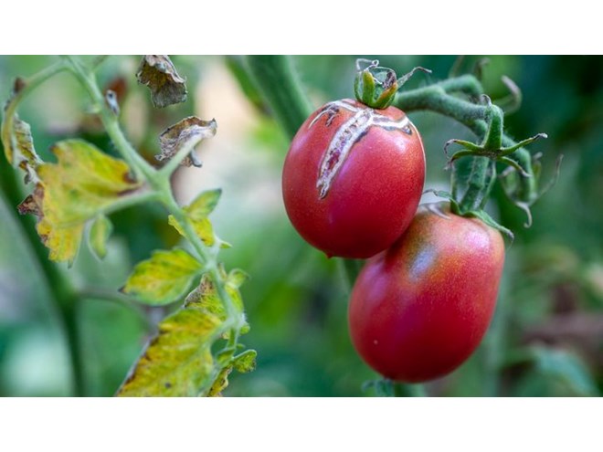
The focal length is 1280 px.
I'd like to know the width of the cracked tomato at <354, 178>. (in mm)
52 mm
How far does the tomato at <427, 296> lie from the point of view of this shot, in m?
0.513 m
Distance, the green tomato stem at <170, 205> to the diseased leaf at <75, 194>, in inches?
1.2 in
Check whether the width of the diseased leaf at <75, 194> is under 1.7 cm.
no
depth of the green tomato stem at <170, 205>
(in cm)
43.1 cm
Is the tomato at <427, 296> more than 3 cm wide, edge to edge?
yes
